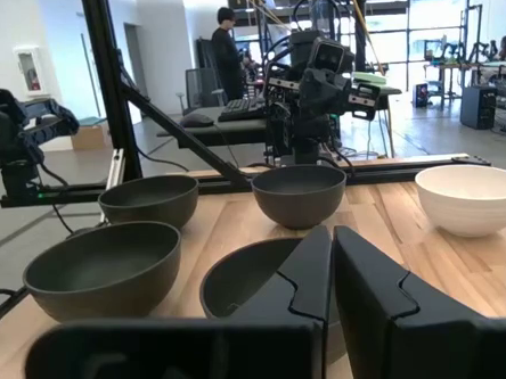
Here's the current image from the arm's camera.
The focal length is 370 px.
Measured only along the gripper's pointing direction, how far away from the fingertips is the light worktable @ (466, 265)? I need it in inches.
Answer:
11.6 in
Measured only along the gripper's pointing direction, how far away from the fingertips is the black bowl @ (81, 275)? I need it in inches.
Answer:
10.6 in
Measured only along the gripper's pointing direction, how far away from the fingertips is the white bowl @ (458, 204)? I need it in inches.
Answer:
13.4 in
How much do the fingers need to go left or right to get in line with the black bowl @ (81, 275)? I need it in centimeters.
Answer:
Left by 27.1 cm
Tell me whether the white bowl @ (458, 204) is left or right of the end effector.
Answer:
Right
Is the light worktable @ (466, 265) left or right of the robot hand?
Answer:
Right
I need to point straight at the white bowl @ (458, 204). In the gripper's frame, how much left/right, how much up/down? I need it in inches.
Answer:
Right by 7.6 in and down by 5.7 in
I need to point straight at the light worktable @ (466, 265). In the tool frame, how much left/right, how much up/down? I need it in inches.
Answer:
Right by 7.6 in and down by 8.2 in
